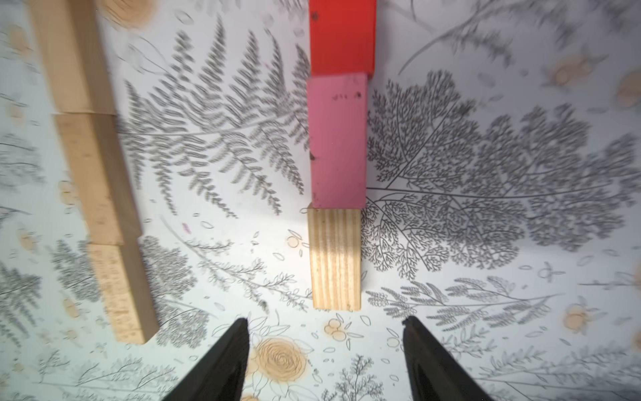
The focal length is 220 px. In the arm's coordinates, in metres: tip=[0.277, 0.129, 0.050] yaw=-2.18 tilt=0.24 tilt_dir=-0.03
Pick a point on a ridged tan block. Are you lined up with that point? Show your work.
Ridged tan block: at (335, 224)
Spot straight below the gripper: (333, 277)
Error right in the picture ≈ 0.000 m
Error up in the picture ≈ 0.030 m
Picture right, in the arm's axes = (cos(yaw), sin(yaw)) = (cos(-2.18), sin(-2.18)) = (-0.572, -0.820)
Picture up, in the arm's axes = (-sin(yaw), cos(yaw)) = (0.820, -0.572)
Move = error right × picture right + error up × picture up = 0.000 × (-0.572, -0.820) + 0.030 × (0.820, -0.572) = (0.025, -0.017) m
New position = tip + move = (0.277, 0.129) + (0.025, -0.017) = (0.302, 0.112) m
Distance to move = √(0.025² + (-0.017)²) = 0.030 m
Lined up (within 0.02 m)? 0.030 ≥ 0.02, so no
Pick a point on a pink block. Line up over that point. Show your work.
Pink block: at (337, 94)
Spot straight below the gripper: (333, 277)
Error right in the picture ≈ 0.000 m
Error up in the picture ≈ 0.093 m
Picture right, in the arm's axes = (cos(yaw), sin(yaw)) = (cos(-2.18), sin(-2.18)) = (-0.572, -0.820)
Picture up, in the arm's axes = (-sin(yaw), cos(yaw)) = (0.820, -0.572)
Move = error right × picture right + error up × picture up = 0.000 × (-0.572, -0.820) + 0.093 × (0.820, -0.572) = (0.076, -0.053) m
New position = tip + move = (0.277, 0.129) + (0.076, -0.053) = (0.353, 0.076) m
Distance to move = √(0.076² + (-0.053)²) = 0.093 m
Lined up before the move (within 0.02 m)? 0.093 ≥ 0.02, so no
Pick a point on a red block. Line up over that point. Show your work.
Red block: at (341, 20)
Spot straight below the gripper: (333, 277)
Error right in the picture ≈ 0.001 m
Error up in the picture ≈ 0.120 m
Picture right, in the arm's axes = (cos(yaw), sin(yaw)) = (cos(-2.18), sin(-2.18)) = (-0.572, -0.820)
Picture up, in the arm's axes = (-sin(yaw), cos(yaw)) = (0.820, -0.572)
Move = error right × picture right + error up × picture up = 0.001 × (-0.572, -0.820) + 0.120 × (0.820, -0.572) = (0.098, -0.069) m
New position = tip + move = (0.277, 0.129) + (0.098, -0.069) = (0.375, 0.060) m
Distance to move = √(0.098² + (-0.069)²) = 0.120 m
Lined up before the move (within 0.02 m)? 0.120 ≥ 0.02, so no
